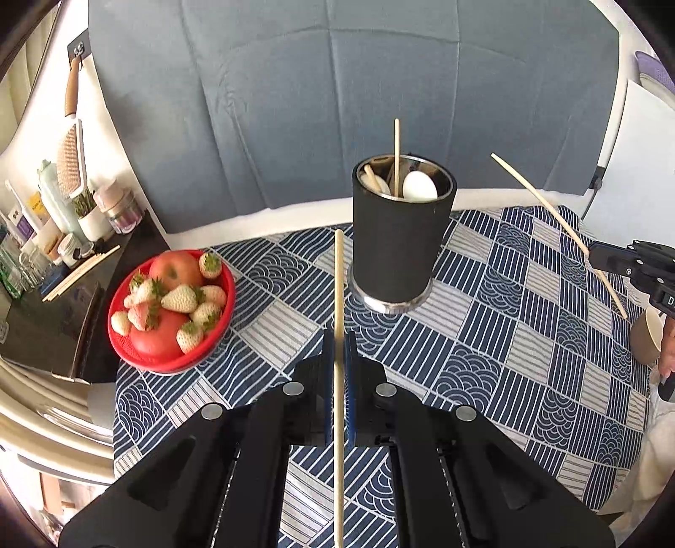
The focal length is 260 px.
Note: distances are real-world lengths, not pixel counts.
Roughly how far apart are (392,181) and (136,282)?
34.1 cm

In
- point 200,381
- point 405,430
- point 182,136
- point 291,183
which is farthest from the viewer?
point 291,183

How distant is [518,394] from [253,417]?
314 millimetres

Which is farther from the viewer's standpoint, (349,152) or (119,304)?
(349,152)

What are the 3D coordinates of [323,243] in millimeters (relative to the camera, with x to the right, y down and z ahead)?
(-20, -50, 410)

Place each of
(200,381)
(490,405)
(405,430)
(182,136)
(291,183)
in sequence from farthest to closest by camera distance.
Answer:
(291,183), (182,136), (200,381), (490,405), (405,430)

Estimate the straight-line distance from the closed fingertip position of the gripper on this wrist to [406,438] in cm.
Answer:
7.5

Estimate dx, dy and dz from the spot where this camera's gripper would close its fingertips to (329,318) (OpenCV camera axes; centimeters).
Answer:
(-0.9, 2.0, 19.3)

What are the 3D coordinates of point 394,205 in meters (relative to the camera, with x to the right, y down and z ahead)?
(0.050, -0.059, 0.215)

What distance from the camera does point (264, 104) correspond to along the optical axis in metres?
0.317

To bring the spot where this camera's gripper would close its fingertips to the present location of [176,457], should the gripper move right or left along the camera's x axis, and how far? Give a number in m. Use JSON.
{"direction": "left", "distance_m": 0.043}

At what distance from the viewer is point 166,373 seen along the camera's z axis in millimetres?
220

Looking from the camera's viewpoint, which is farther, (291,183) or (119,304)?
(291,183)

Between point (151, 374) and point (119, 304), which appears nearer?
point (119, 304)

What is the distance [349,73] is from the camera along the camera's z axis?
0.974 ft

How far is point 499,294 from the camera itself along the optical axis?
32.5cm

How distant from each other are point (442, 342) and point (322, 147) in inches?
13.53

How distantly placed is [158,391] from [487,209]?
64.5cm

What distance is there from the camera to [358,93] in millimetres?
323

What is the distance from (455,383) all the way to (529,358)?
0.120m

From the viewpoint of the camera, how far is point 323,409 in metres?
0.074

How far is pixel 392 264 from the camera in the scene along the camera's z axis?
0.269 metres

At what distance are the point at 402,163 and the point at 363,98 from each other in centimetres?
15.5

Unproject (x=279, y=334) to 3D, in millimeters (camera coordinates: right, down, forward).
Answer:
(-71, 75, 311)

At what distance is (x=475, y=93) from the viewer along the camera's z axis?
322 millimetres

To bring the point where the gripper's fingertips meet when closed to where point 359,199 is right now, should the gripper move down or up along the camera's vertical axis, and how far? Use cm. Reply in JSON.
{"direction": "up", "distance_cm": 10.6}

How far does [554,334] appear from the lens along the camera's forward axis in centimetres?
27.5
